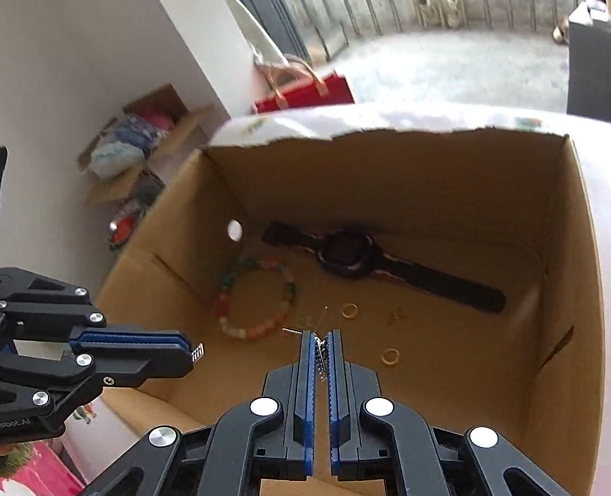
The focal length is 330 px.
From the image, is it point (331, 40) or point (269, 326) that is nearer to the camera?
point (269, 326)

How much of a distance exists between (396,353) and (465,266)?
0.309 ft

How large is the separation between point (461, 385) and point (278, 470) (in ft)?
0.64

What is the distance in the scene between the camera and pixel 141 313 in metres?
0.26

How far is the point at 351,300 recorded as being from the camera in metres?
0.28

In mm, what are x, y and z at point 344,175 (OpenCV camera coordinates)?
(30, -57, 253)

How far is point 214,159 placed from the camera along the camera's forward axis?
296 millimetres

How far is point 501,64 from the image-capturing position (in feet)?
4.23

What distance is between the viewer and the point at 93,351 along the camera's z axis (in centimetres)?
13.8

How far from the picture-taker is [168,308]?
281mm

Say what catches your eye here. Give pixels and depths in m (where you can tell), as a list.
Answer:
- open cardboard box (570, 285)
- coloured bead bracelet (258, 331)
- red bag (307, 91)
- black watch (350, 253): 0.288 m

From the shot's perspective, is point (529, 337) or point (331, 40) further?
point (331, 40)

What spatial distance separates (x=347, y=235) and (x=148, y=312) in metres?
0.19

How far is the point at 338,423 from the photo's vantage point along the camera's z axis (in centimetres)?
7.5

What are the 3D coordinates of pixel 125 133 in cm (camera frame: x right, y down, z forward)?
(-67.5, -42.4, 103.9)

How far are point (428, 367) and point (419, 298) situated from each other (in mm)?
60

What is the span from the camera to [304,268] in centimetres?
31.9
